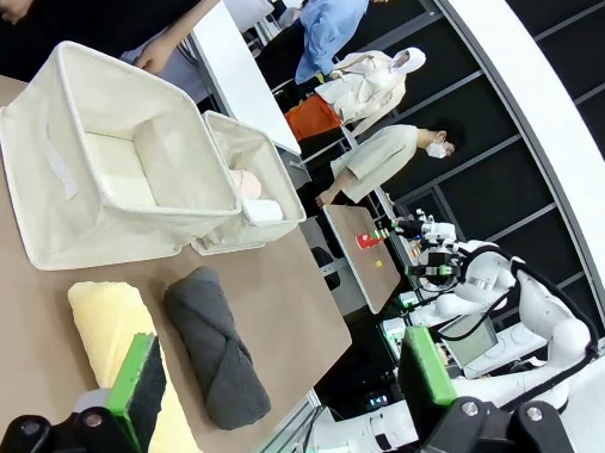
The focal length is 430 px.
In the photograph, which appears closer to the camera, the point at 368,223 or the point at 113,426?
the point at 113,426

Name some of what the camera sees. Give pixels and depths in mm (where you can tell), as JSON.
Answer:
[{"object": "white towel", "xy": [263, 211]}, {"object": "pale yellow towel", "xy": [104, 328], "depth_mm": 383}, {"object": "dark grey towel", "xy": [211, 346], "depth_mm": 518}, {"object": "pale pink towel", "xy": [242, 181]}, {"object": "empty basket", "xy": [111, 184]}]

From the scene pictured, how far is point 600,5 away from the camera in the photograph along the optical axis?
126.65 inches

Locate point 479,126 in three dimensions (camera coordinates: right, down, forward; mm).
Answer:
(1827, -1014, 4142)

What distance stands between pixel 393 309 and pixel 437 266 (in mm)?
1185

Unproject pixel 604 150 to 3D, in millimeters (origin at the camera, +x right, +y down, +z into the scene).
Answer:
(2965, -722, 3481)

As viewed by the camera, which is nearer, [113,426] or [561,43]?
[113,426]

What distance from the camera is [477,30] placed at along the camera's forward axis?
3.744 meters

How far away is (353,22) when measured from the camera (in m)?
2.040

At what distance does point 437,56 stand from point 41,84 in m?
4.480

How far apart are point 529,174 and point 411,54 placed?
2.003m

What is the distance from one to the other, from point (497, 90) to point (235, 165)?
3.889m

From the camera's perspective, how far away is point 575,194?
3.645 m

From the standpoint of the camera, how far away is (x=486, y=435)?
89 mm

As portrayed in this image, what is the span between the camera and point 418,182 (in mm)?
4465

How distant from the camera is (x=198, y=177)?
62.9 centimetres

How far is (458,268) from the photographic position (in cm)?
111.1

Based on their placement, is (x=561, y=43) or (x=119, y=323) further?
(x=561, y=43)
